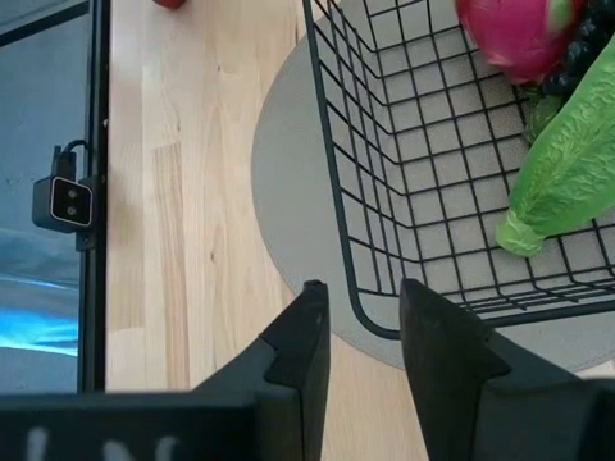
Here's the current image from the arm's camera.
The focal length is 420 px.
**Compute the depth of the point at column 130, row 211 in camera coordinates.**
The camera is 43.0 centimeters from the point at column 130, row 211.

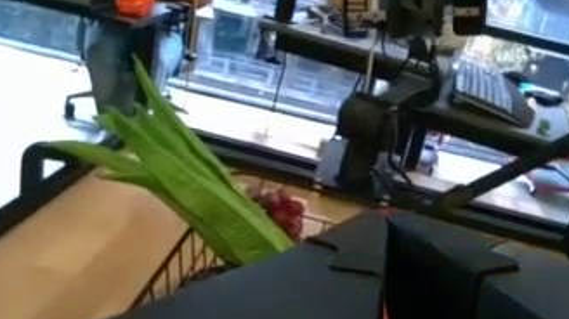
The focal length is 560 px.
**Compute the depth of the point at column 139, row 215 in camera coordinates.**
The camera is 69.7 centimeters from the point at column 139, row 215.

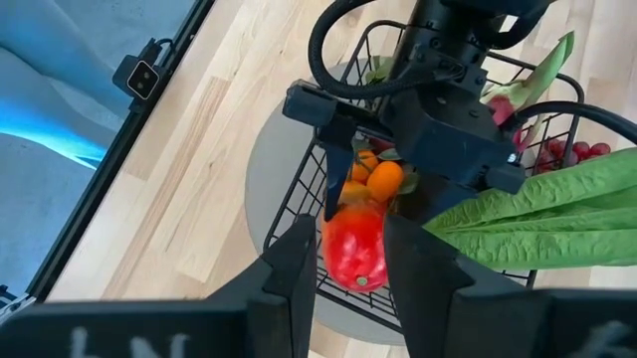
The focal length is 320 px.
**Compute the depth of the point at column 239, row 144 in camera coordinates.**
The camera is 45.0 centimeters from the point at column 239, row 144.

